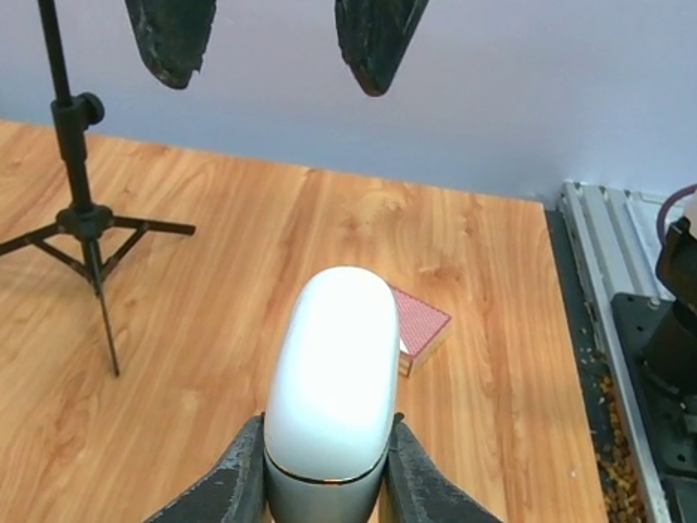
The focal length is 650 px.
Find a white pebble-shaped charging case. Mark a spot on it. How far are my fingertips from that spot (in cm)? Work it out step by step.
Where the fingertips would meet: pixel (329, 431), depth: about 14.9 cm
White pebble-shaped charging case: pixel (332, 365), depth: about 11.2 cm
Forward = object depth - fingertip depth = 11.2 - 14.9 = -3.7 cm
Right of the fingertips: about 0.1 cm
Down from the fingertips: about -1.6 cm
Total distance = sqrt(forward^2 + right^2 + down^2) = sqrt((-3.7)^2 + 0.1^2 + (-1.6)^2) = 4.0 cm
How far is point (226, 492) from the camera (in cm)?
10.1
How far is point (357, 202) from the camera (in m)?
0.673
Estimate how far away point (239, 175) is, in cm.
68.7
